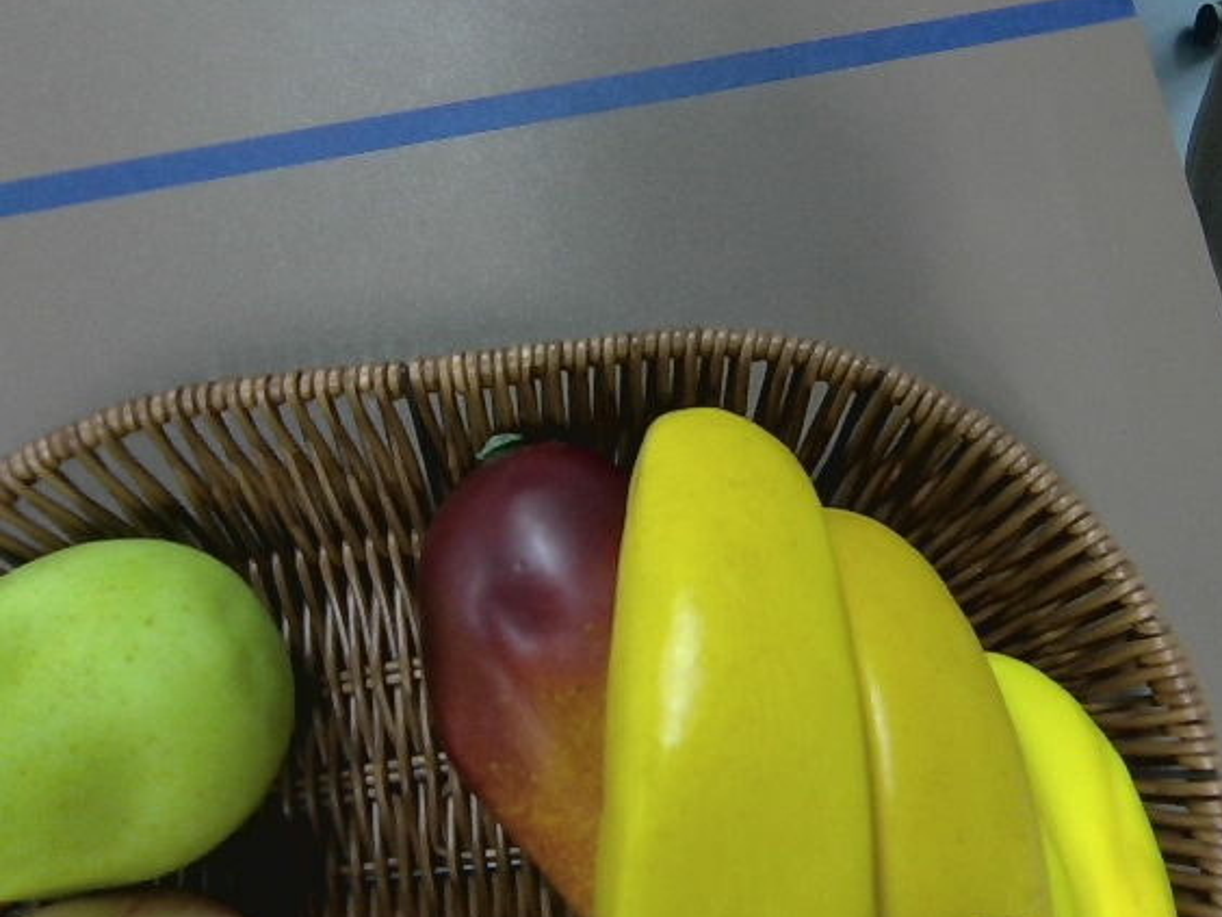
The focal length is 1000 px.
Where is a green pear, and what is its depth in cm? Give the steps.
Pixel: (146, 679)
Endpoints: (146, 540), (146, 879)
Span in the image = 879 - 540 = 339 px
Real span ≈ 6.5 cm
Depth = focal length · real span / span in the image = 1000 · 6.5 / 339 = 19.2 cm
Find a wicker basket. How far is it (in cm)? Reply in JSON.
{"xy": [306, 478], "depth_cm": 23.6}
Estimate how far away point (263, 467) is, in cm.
23.2
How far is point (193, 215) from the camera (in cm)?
27.3
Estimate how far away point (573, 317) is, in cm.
27.1
